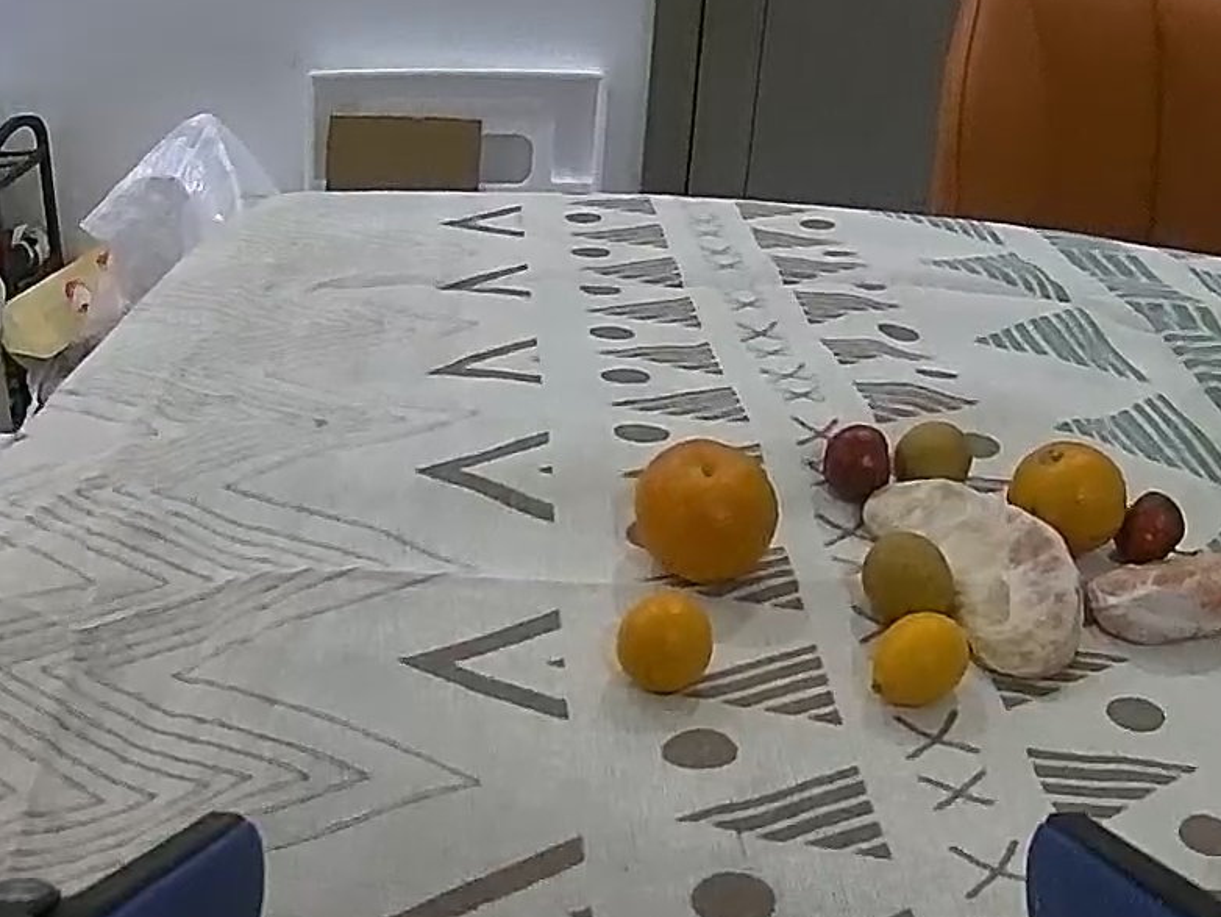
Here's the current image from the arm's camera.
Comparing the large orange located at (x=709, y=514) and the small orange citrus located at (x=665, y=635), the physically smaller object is the small orange citrus.
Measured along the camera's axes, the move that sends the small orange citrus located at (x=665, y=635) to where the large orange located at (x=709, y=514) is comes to 1.3 centimeters right, 3.1 centimeters up and 3.0 centimeters forward.
